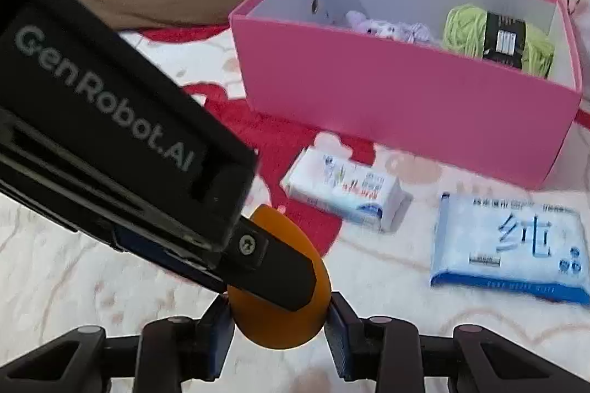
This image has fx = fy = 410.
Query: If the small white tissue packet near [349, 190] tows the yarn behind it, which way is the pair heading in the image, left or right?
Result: left
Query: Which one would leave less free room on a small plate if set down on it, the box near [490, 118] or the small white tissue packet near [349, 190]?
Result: the box
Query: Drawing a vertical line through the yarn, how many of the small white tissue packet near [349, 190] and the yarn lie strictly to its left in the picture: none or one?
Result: one
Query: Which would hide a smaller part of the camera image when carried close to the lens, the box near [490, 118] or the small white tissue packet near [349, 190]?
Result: the small white tissue packet
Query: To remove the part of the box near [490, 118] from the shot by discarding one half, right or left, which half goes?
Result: right
